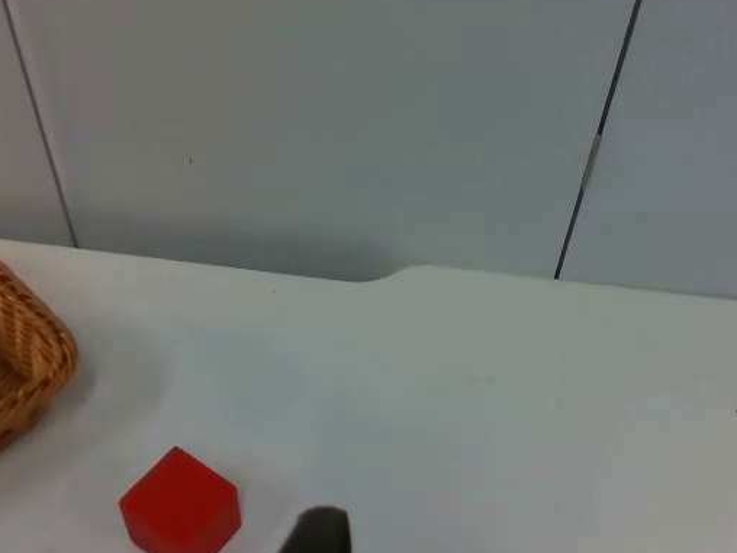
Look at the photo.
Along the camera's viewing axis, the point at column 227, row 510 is 20.3 inches out.
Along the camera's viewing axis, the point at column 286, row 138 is 25.4 inches out.
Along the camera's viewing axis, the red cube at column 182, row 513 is 19.8 inches out.
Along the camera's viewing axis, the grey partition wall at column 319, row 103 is 24.3 inches out.
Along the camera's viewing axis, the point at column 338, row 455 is 23.3 inches out.
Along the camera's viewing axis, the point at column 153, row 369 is 25.2 inches out.
